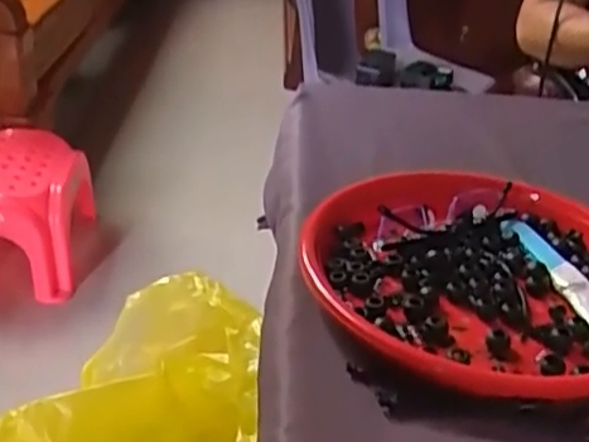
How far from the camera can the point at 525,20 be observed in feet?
4.10

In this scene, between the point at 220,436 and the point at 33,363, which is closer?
the point at 220,436

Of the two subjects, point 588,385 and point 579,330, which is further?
point 579,330

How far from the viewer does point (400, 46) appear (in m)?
1.94

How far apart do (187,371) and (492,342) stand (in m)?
0.24

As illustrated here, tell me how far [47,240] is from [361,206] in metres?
0.78

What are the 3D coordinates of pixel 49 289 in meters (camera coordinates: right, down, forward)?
(-0.427, 0.120, 1.333)

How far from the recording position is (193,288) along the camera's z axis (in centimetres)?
68.4

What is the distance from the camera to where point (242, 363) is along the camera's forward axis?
61.9 cm

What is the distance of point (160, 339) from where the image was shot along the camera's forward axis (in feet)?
2.26

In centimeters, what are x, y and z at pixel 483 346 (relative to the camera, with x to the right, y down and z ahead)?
(12.4, 8.2, 50.8)

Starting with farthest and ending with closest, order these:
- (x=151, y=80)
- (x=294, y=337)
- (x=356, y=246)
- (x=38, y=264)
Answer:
(x=151, y=80)
(x=38, y=264)
(x=356, y=246)
(x=294, y=337)

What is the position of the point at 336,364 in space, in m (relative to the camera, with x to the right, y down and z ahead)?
(0.026, 0.088, 0.476)

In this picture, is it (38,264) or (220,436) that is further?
(38,264)

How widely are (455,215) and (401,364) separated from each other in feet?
0.68

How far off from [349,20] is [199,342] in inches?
62.74

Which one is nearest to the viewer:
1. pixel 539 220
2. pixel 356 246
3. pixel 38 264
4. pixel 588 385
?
pixel 588 385

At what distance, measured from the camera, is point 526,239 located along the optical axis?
2.017 ft

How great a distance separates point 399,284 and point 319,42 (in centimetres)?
158.1

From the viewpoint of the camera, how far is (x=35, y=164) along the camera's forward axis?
1.43 metres

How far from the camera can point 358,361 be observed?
47.3 cm

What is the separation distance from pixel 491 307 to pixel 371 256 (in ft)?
0.31

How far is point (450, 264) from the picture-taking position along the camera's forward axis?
564 mm
